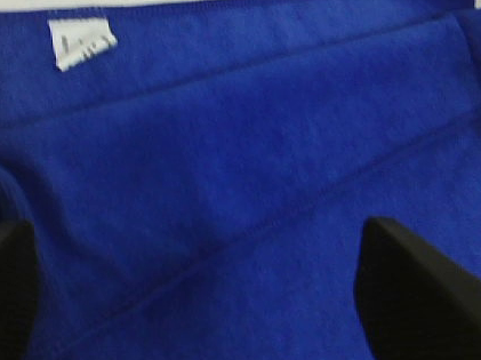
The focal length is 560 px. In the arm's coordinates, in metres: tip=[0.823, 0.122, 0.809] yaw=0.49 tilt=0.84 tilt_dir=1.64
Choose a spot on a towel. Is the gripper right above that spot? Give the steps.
Towel: at (266, 205)
Spot straight below the gripper: (84, 288)
Gap right in the picture ~ 0.077 m
Gap up in the picture ~ 0.037 m
Picture right, in the arm's axes = (cos(yaw), sin(yaw)) = (cos(0.49), sin(0.49)) = (0.882, 0.471)
Picture up, in the arm's axes = (-sin(yaw), cos(yaw)) = (-0.471, 0.882)
Move = gap right * picture right + gap up * picture up = 0.077 * (0.882, 0.471) + 0.037 * (-0.471, 0.882) = (0.050, 0.069) m
Target = tip + move = (0.823, 0.122) + (0.050, 0.069) = (0.873, 0.191) m
Distance to move = sqrt(0.050**2 + 0.069**2) = 0.085 m
Lined up (within 0.02 m)? 0.085 >= 0.02, so no
